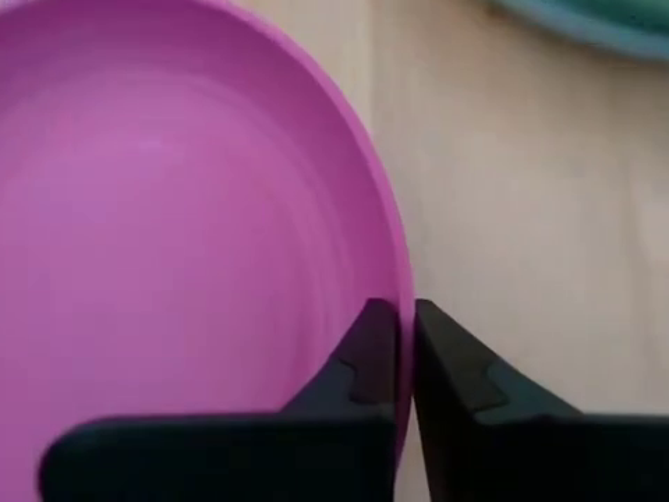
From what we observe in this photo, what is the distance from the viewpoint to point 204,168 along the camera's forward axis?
14.6 centimetres

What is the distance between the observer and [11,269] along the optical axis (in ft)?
0.49

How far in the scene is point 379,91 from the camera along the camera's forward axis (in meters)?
0.17

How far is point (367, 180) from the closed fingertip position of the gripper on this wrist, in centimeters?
3.9

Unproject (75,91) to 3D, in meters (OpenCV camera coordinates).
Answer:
(-0.084, -0.052, 0.152)

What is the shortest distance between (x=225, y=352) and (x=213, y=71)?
85 mm

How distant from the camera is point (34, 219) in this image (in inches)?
5.97

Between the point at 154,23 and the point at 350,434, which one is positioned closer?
the point at 350,434

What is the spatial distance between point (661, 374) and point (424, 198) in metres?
0.10

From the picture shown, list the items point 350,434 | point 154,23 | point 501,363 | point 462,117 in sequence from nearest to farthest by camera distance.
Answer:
point 350,434
point 501,363
point 154,23
point 462,117

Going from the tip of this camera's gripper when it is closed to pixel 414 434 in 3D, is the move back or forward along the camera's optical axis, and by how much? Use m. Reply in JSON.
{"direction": "forward", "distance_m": 0.035}

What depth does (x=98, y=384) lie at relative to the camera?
142 mm

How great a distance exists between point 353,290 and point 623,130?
12.2 cm

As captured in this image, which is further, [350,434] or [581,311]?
[581,311]

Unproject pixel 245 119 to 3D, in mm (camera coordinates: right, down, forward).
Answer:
(-27, -40, 141)

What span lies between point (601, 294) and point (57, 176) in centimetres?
18.5

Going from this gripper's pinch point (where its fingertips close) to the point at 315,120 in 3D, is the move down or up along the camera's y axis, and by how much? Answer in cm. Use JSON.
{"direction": "up", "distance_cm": 5.6}

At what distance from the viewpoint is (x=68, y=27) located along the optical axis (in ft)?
0.47

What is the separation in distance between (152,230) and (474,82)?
0.417 ft

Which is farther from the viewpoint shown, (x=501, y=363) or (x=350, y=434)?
(x=501, y=363)

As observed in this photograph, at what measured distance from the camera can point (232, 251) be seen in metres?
0.14

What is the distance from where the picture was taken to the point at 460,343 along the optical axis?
0.08 m

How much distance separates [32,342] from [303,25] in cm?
14.8

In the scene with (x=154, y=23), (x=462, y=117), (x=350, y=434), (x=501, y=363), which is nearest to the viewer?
(x=350, y=434)

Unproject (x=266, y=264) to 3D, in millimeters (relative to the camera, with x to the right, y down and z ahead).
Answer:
(-20, 4, 138)

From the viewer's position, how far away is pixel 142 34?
0.14m

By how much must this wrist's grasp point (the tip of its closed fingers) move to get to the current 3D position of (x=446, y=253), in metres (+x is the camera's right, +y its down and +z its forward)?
(0.022, -0.018, 0.048)
